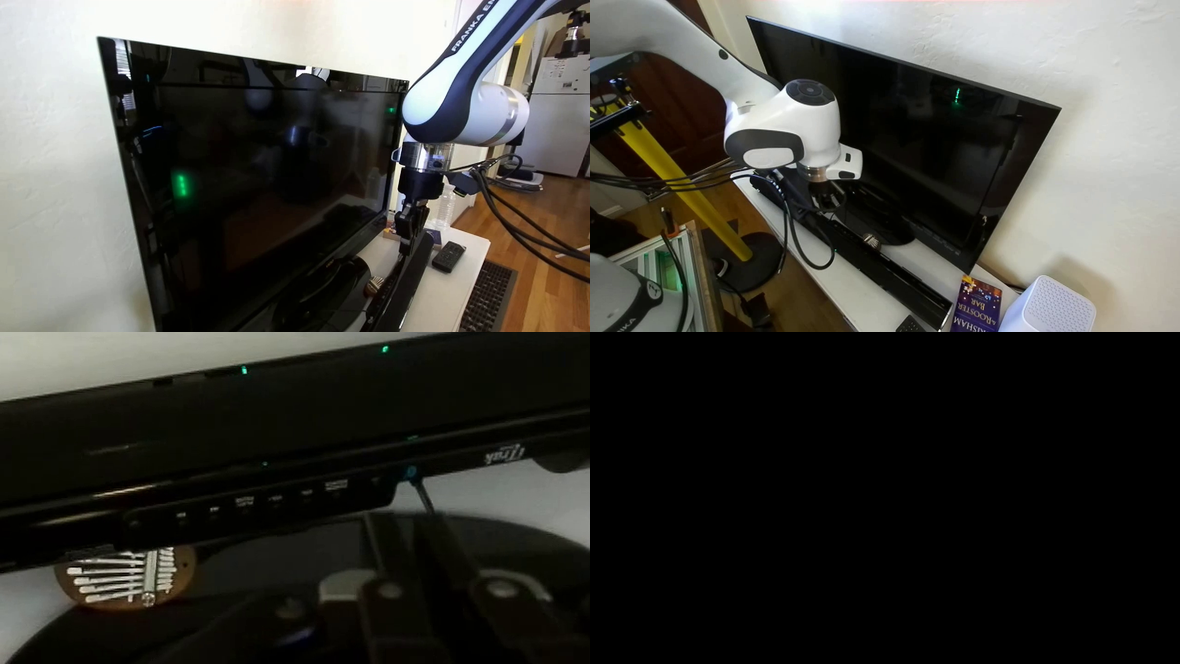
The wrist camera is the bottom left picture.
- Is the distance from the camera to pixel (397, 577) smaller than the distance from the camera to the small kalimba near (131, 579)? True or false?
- true
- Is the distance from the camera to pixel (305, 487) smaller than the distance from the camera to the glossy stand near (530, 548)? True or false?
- true
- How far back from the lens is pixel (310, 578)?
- I'd estimate 39.3 centimeters.
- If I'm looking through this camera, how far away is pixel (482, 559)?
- Roughly 40.8 centimeters.
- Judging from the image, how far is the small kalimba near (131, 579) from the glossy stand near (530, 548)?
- They're about 22.4 centimeters apart.
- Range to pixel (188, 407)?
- 29.1 centimeters from the camera.
